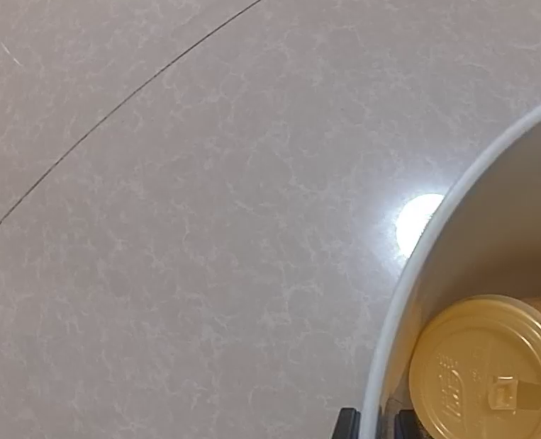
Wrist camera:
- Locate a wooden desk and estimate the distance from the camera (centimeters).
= Can't see any wooden desk
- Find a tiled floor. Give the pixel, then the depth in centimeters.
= [115, 118], 47.7 cm
